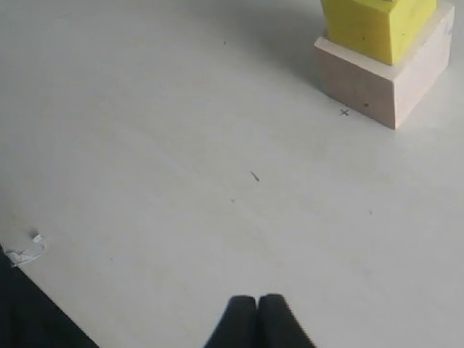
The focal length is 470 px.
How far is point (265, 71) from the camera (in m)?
0.502
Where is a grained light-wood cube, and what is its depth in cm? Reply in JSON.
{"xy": [383, 92], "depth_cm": 39.0}
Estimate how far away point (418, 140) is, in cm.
42.6
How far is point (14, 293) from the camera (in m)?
0.521
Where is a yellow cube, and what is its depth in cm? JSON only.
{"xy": [379, 28], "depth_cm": 33.8}
